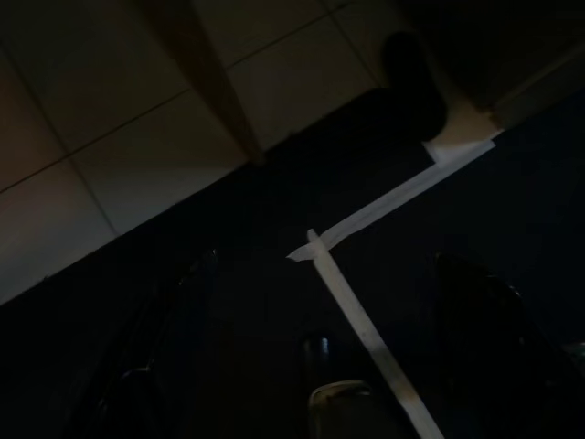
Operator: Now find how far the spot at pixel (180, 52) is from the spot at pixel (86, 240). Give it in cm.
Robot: around 41.6cm
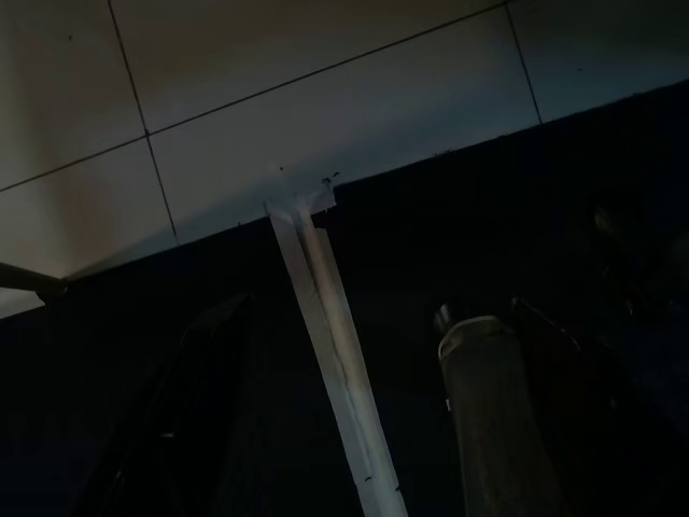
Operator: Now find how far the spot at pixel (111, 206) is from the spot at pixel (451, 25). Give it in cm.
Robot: around 57.6cm
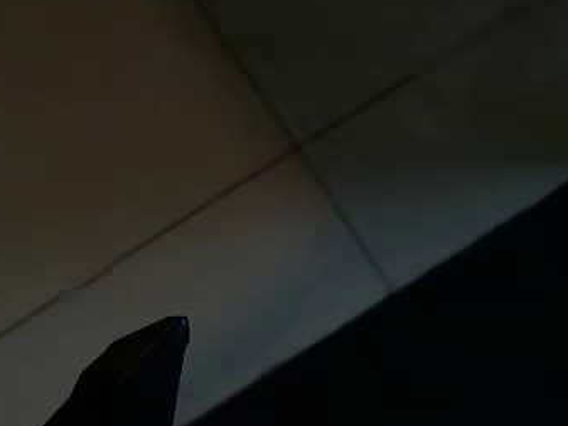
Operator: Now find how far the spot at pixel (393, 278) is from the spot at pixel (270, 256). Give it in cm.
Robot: around 11.8cm
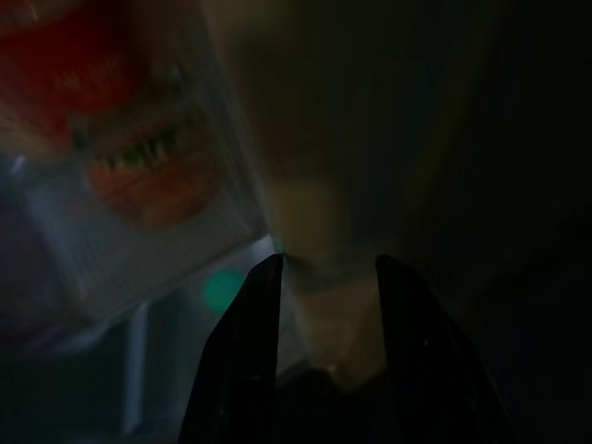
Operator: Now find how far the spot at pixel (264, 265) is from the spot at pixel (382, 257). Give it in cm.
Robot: around 3.3cm
